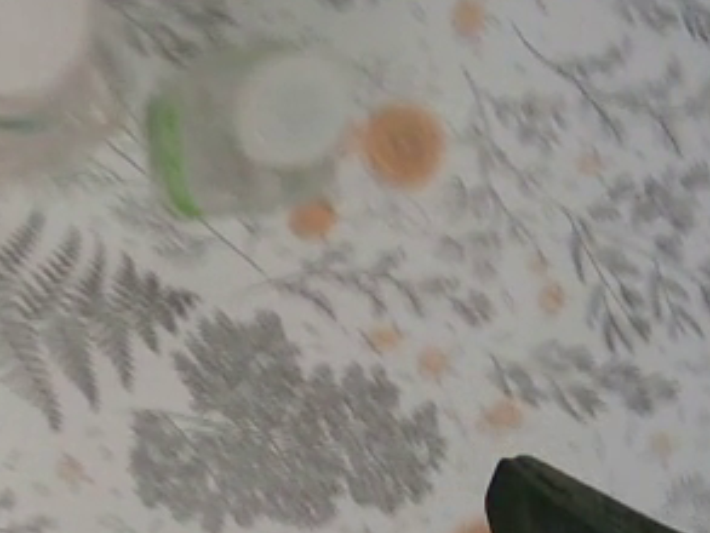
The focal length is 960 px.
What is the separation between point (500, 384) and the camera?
0.487m

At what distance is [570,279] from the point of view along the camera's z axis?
497 mm

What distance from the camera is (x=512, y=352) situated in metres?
0.488

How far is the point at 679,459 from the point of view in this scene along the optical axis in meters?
0.523

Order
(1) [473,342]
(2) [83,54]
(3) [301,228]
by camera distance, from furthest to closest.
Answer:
(1) [473,342]
(3) [301,228]
(2) [83,54]

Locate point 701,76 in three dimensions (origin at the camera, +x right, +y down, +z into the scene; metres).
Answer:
(0.170, -0.093, 0.517)

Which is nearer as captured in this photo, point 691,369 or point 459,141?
point 459,141

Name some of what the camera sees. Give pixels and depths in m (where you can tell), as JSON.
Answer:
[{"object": "clear bottle", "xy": [1, 98]}, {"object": "short green bottle", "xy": [207, 158], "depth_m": 0.311}, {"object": "white cap", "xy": [13, 13], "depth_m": 0.214}]

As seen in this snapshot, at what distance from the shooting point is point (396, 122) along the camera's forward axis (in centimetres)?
46.4

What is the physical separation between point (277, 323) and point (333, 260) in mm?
40

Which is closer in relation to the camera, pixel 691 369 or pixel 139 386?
pixel 139 386

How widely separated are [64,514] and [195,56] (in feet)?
0.711

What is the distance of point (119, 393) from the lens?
0.424 meters

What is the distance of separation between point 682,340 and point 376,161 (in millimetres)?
189

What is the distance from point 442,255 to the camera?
0.474 meters

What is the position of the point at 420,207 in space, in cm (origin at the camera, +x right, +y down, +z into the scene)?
(3.0, -2.8, 46.9)

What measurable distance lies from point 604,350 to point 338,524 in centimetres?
16.2

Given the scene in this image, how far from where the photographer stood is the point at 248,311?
44.3cm
